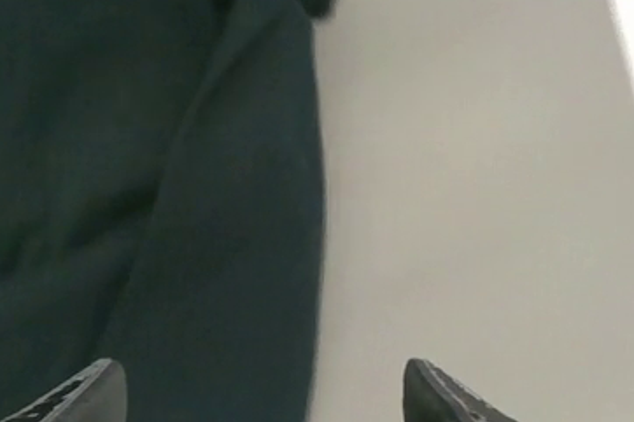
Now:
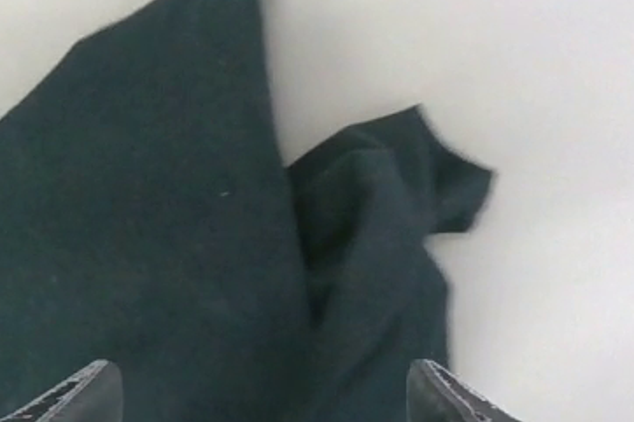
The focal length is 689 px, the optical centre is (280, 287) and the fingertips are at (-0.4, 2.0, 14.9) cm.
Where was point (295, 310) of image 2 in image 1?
[207, 32]
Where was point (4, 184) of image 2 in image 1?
out of view
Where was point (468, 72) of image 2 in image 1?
out of view
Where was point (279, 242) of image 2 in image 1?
out of view
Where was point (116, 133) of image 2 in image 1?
out of view
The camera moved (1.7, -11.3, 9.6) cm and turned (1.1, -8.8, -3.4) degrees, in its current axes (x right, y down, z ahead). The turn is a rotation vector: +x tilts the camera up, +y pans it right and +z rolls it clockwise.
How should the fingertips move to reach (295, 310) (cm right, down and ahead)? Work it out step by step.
Match in image 1: (207, 32)
Lens distortion: small
Without the rotation = (207, 32) rotated by (-1.1, 8.8, 3.4) degrees = (328, 47)
Shift in y = 47 − 310 = -263 px
Pixels from centre = 47 − 287 = -240 px
Depth = (focal length × move down − pixels from centre × move ahead) ÷ shift = (689 × (-11.3) − (-240) × 9.6) ÷ (-263) = (-7785.7 − (-2304)) ÷ (-263) = -5481.7 ÷ (-263) = 20.8 cm
Right of the camera = (x − centre x) × depth ÷ focal length = (295 − 280) × 20.8 ÷ 689 = 0.5 cm
Down from the camera = (y − centre y) × depth ÷ focal length = (310 − 287) × 20.8 ÷ 689 = 0.7 cm
Offset = (right, down, depth) − fingertips = (0.5, 0.7, 20.8) − (-0.4, 2.0, 14.9) = (0.9, -1.3, 5.9) cm
Would closing now pinch that exact spot? no
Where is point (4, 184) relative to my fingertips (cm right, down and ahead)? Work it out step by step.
Match in image 1: out of view, so can't triangulate
Depth by eye ≈ 20.6 cm
Right of the camera = (x − centre x) × depth ÷ focal length = (4 − 280) × 20.6 ÷ 689 = -8.3 cm
Down from the camera = (y − centre y) × depth ÷ focal length = (184 − 287) × 20.6 ÷ 689 = -3.1 cm
Offset = (right, down, depth) − fingertips = (-8.3, -3.1, 20.6) − (-0.4, 2.0, 14.9) = (-7.9, -5.1, 5.7) cm
Would closing now pinch that exact spot? no
